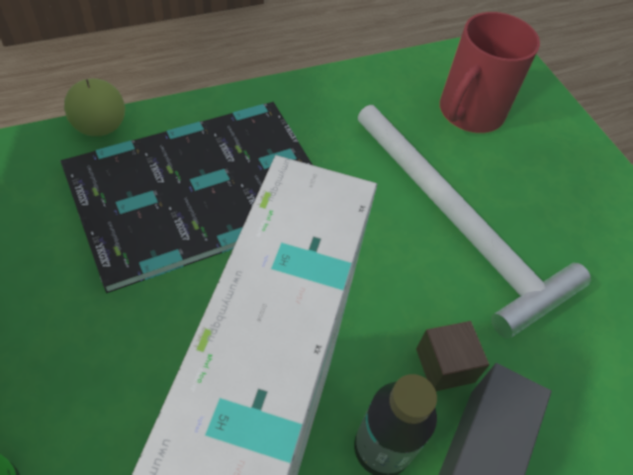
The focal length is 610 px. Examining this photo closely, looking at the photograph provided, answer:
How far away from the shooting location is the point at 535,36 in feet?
2.226

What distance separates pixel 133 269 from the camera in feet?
1.900

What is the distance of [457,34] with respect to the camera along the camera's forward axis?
7.027ft

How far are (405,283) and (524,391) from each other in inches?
6.59

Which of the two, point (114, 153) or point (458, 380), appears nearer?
point (458, 380)

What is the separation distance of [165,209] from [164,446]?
39.9 centimetres

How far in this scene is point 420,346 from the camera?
1.825 ft

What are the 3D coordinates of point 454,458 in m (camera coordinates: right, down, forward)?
(0.105, 0.169, 0.467)

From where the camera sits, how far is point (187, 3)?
2026 millimetres

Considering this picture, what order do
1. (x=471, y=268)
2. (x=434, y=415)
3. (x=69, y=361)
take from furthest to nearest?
(x=471, y=268) > (x=69, y=361) > (x=434, y=415)

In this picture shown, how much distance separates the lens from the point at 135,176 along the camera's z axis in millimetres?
642

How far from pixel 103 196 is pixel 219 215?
0.120 metres

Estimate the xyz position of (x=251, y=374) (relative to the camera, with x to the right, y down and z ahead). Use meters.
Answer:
(-0.029, 0.061, 0.272)

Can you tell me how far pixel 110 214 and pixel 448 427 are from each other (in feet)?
1.251

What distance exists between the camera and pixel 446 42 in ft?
2.734

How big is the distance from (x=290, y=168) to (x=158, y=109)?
427 millimetres

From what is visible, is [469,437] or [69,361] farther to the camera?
[69,361]

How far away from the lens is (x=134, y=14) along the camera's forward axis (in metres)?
1.985

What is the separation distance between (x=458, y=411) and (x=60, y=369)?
1.150 ft

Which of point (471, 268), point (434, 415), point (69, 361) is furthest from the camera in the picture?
point (471, 268)

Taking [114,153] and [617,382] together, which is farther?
[114,153]

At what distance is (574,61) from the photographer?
211.0cm

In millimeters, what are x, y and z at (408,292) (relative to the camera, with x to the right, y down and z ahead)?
(92, 54, 605)
